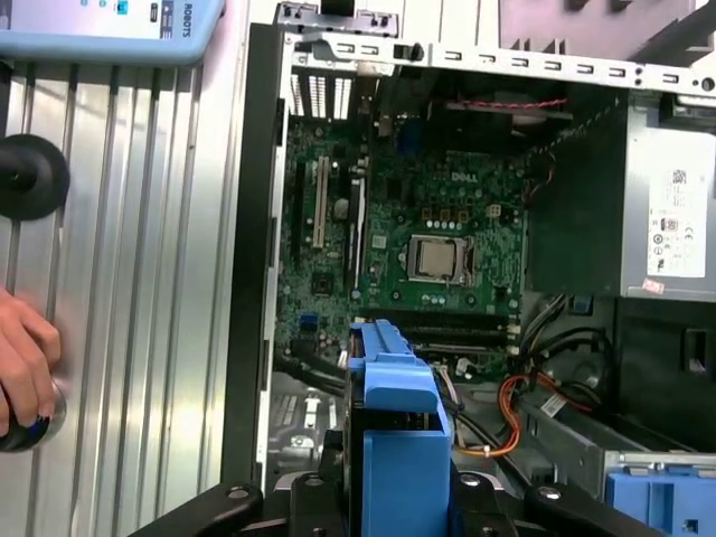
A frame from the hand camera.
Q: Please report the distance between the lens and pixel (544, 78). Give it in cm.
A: around 28.4 cm
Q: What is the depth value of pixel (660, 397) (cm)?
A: around 37.9 cm
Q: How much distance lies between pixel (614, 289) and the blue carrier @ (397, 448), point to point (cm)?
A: around 26.3 cm
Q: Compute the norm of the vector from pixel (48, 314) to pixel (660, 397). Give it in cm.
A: around 57.0 cm
